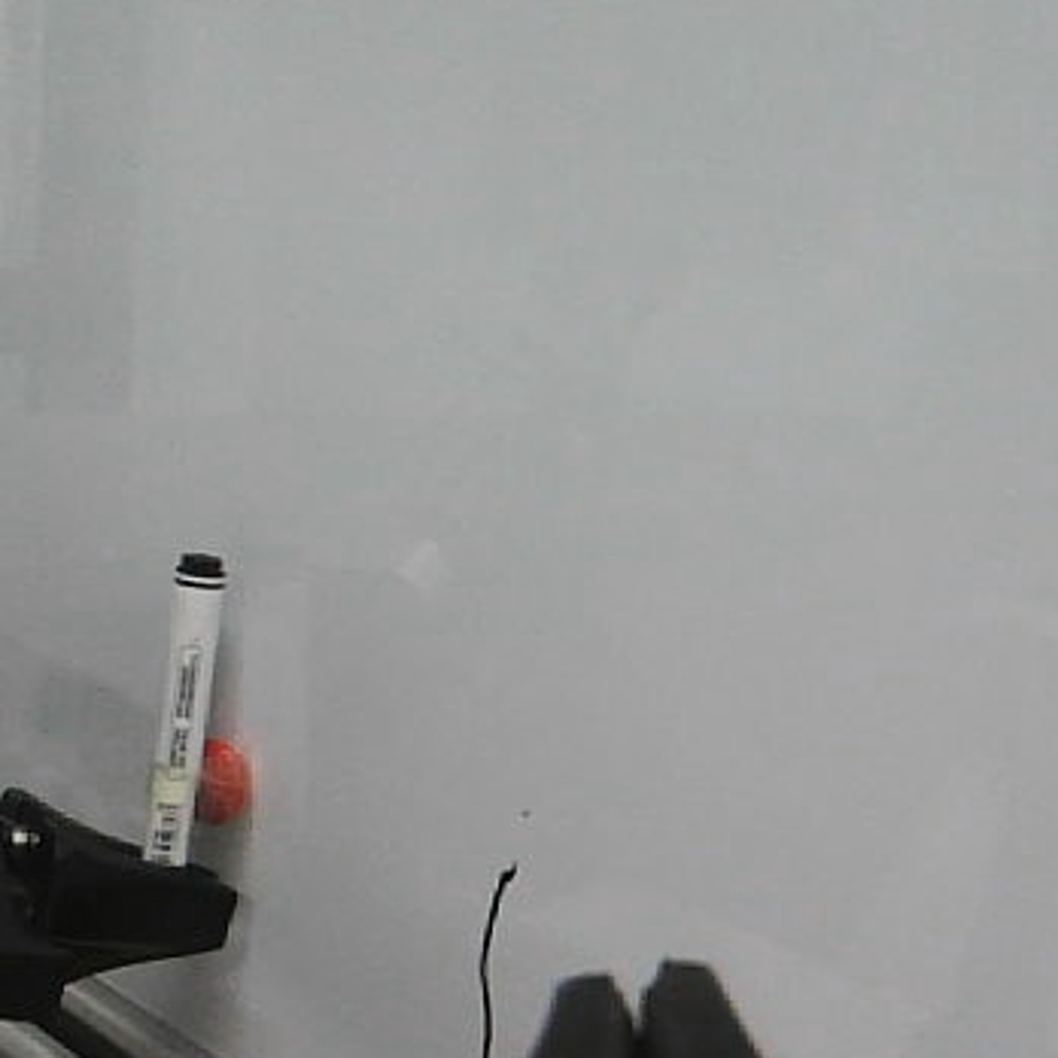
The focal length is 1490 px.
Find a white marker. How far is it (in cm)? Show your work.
Position in the image: (202, 579)
Edge pixels: (166, 861), (204, 553)
Size in the image = √((204 - 166)² + (861 - 553)²) = 310 px
Actual size ≈ 10.0 cm
Distance = focal length · actual size / size in the image = 1490 · 10.0 / 310 = 48.1 cm
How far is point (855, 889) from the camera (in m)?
0.360
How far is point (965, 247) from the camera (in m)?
0.317
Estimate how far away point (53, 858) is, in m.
0.443
